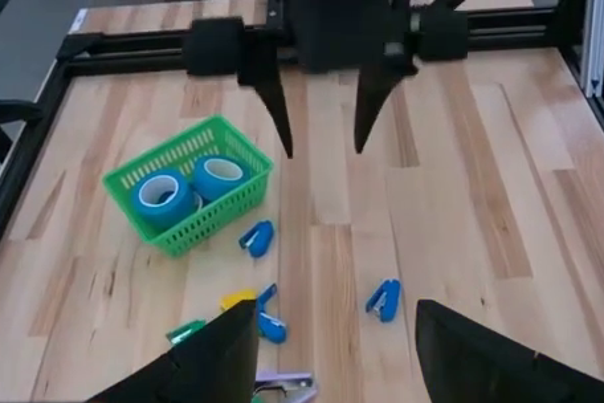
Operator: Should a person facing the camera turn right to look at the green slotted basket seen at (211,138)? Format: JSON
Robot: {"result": "yes"}
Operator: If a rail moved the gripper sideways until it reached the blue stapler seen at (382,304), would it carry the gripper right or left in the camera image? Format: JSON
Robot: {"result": "right"}
